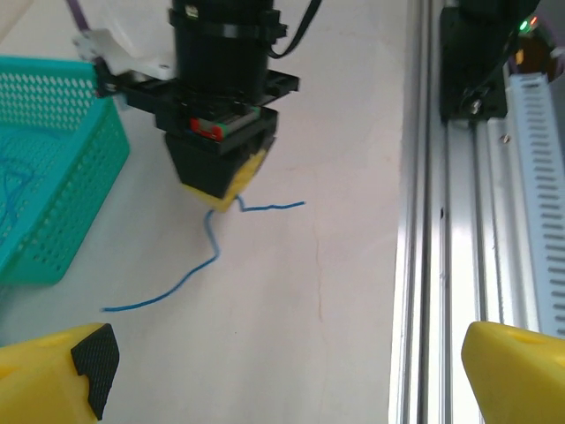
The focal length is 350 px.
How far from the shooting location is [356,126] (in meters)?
0.416

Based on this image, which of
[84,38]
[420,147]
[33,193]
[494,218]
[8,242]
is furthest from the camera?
[33,193]

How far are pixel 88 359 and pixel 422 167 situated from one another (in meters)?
0.364

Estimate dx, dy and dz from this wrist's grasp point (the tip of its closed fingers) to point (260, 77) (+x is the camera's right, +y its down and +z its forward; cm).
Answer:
(-1.4, -11.3, 10.8)

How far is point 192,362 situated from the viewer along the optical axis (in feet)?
1.044

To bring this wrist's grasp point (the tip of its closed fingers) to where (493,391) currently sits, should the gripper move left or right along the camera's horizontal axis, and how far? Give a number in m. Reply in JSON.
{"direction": "right", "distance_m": 0.049}

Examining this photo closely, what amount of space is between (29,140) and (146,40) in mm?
236

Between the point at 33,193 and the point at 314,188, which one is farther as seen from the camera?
the point at 33,193

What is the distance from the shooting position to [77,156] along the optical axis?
32.2 centimetres

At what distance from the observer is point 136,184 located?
1.392ft

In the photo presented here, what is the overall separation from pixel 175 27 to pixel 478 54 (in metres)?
0.360

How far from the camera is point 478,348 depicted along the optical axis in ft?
0.287

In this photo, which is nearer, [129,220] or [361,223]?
[361,223]

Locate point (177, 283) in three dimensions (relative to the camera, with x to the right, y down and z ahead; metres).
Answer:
(-0.109, 0.074, 0.357)

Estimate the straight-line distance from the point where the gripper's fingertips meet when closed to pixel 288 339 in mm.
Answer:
237

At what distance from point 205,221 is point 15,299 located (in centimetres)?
22.3

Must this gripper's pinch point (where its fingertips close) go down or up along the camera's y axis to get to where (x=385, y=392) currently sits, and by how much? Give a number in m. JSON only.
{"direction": "down", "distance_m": 0.115}

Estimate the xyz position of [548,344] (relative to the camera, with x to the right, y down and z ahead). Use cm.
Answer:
(5.8, 2.9, 7.5)

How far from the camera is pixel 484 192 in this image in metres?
0.352

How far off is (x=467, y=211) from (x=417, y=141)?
3.88 inches

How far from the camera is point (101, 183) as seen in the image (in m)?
0.400

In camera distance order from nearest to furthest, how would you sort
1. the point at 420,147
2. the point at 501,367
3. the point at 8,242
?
the point at 501,367
the point at 8,242
the point at 420,147

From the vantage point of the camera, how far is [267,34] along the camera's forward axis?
18.5 cm

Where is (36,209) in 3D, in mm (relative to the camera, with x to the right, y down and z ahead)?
(-211, -1, 295)

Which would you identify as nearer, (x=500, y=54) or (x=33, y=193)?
(x=500, y=54)

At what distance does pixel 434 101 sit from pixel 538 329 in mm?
267

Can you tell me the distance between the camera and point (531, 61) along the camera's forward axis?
0.421m
